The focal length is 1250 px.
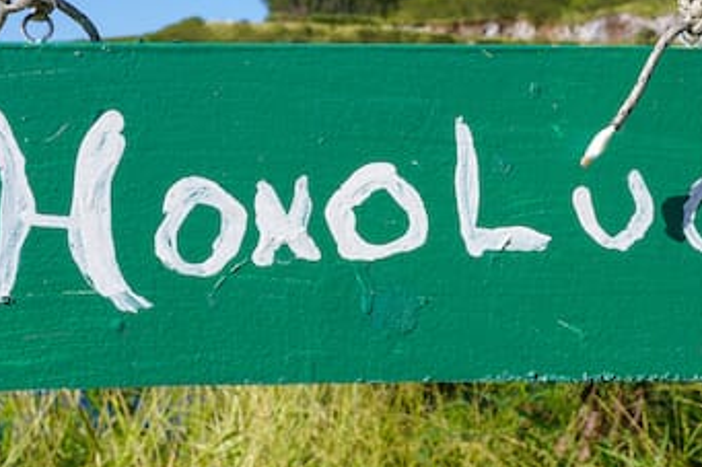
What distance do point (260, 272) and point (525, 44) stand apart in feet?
0.87

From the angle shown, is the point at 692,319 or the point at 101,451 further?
the point at 101,451

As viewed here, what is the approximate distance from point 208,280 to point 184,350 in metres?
0.06

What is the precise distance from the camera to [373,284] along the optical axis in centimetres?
95

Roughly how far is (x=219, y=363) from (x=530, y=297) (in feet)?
0.79

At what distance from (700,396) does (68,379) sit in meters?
2.05

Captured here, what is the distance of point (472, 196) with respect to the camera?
937mm

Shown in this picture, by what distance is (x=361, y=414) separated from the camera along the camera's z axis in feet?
9.16

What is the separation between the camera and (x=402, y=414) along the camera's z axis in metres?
2.90

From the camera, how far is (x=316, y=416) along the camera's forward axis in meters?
2.68

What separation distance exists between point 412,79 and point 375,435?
1748 mm

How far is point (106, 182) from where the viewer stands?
0.95 meters

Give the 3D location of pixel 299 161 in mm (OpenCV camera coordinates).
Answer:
(-38, -54, 946)

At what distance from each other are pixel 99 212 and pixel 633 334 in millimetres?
412

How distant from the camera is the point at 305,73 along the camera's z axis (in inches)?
37.2

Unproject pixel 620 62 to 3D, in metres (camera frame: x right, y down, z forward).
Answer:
(0.20, -0.13, 0.91)

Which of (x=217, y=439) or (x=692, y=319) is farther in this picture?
(x=217, y=439)

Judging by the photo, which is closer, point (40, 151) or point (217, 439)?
point (40, 151)

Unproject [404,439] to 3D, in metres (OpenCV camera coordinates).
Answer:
(0.12, 0.44, 2.69)

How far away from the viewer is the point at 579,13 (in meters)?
3.50

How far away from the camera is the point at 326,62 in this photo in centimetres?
94
